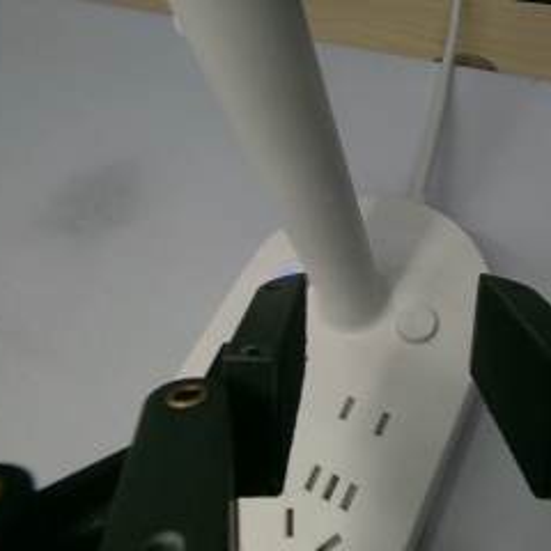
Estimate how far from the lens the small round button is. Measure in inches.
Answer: 6.8 in
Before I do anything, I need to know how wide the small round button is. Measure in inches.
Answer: 0.6 in
